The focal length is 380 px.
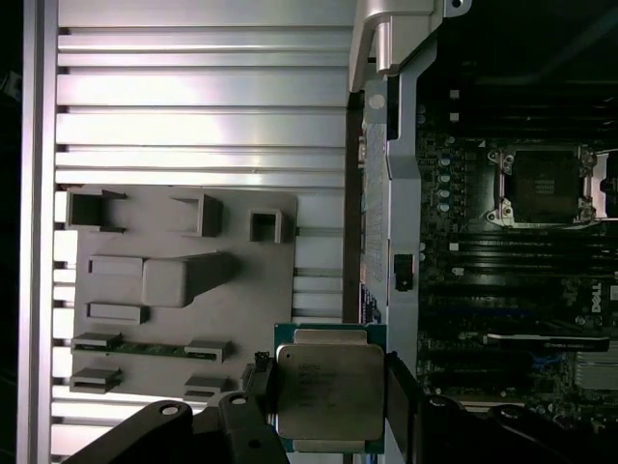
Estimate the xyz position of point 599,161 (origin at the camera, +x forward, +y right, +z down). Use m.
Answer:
(0.332, 0.256, -0.068)

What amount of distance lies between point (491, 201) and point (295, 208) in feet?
0.59

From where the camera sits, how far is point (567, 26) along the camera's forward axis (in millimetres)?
239

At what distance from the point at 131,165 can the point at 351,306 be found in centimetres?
25.8

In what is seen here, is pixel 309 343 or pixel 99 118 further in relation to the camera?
pixel 99 118

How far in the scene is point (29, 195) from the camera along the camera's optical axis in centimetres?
38.9

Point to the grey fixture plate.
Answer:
(184, 291)

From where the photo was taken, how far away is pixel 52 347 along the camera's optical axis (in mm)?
390

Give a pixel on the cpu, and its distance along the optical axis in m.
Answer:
(329,395), 0.149 m

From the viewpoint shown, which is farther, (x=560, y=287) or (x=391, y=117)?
(x=560, y=287)

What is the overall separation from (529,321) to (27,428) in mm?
493

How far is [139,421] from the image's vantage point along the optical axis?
0.306 feet

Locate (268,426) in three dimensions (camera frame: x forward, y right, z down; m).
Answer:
(0.094, -0.009, 0.046)

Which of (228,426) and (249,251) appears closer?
(228,426)

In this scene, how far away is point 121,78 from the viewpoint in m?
0.38

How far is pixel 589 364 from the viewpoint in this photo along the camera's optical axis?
0.34 meters

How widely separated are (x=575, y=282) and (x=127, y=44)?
0.49m

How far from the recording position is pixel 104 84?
384mm

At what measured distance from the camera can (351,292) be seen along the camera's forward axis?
355 mm
